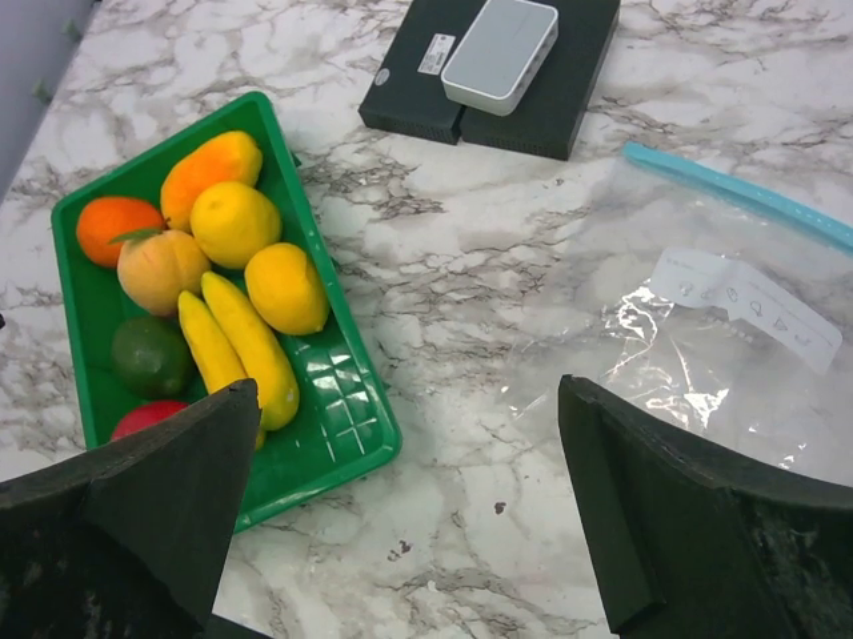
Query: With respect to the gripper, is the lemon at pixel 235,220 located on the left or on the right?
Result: left
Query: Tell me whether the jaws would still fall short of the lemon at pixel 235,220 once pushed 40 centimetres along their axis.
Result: No
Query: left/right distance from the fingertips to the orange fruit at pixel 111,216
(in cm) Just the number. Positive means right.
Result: -28.6
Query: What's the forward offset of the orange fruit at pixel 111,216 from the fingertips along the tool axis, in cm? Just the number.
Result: 30.2
